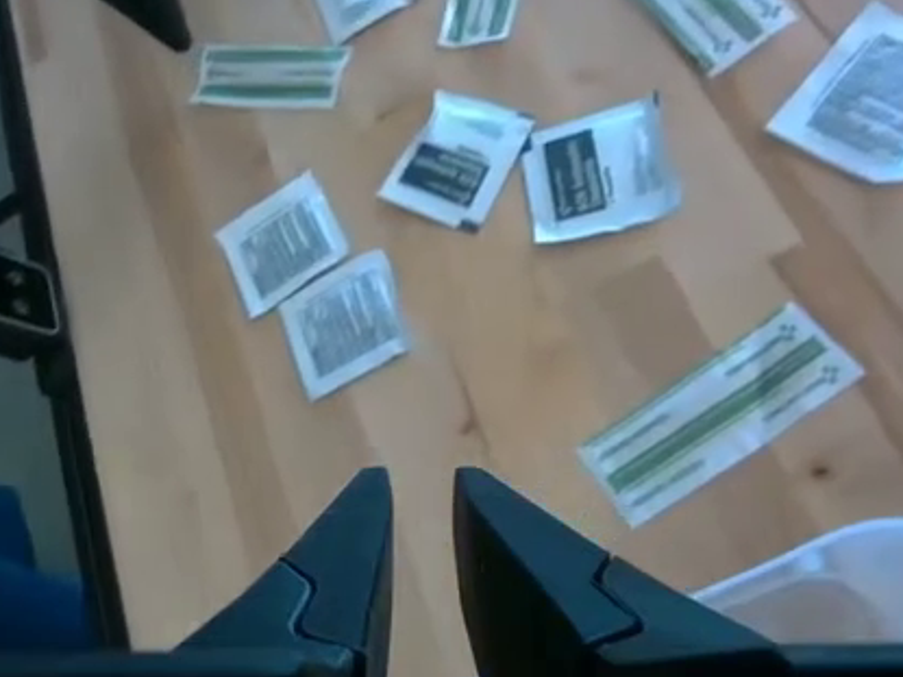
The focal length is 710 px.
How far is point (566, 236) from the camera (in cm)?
28.0
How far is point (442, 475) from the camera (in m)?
0.28
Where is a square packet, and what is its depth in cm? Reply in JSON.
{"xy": [901, 77], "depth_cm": 24.4}
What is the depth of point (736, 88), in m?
0.27
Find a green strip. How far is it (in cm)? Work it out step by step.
Position in the image: (716, 419)
Edge pixels: (615, 487), (824, 345)
Apparent size = √((824 - 615)² + (487 - 345)²) = 253 px
Real size ≈ 8.3 cm
Distance from the camera = focal length × real size / apparent size = 710 × 8.3 / 253 = 23.3 cm
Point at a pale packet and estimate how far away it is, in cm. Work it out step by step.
Position in the image: (597, 164)
Edge pixels: (526, 191), (667, 154)
Apparent size = √((667 - 526)² + (191 - 154)²) = 146 px
Real size ≈ 5.5 cm
Distance from the camera = focal length × real size / apparent size = 710 × 5.5 / 146 = 26.7 cm
